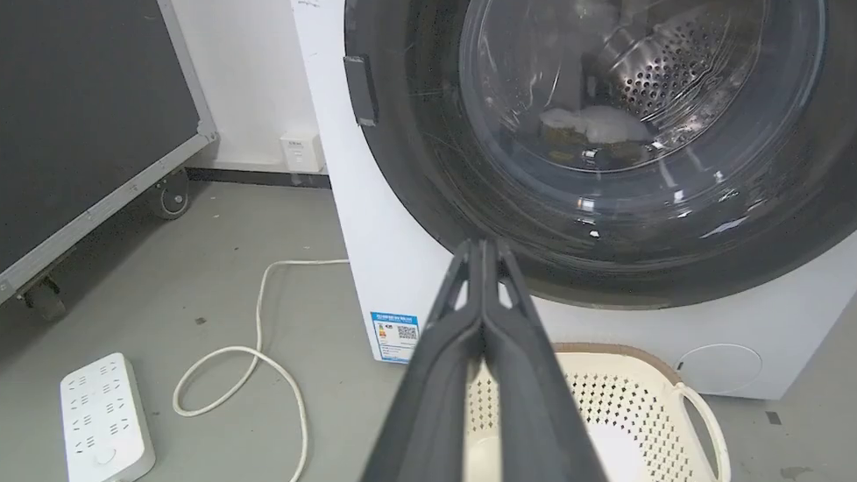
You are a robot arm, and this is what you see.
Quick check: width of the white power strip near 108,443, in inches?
4
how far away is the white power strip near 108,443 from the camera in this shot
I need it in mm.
570
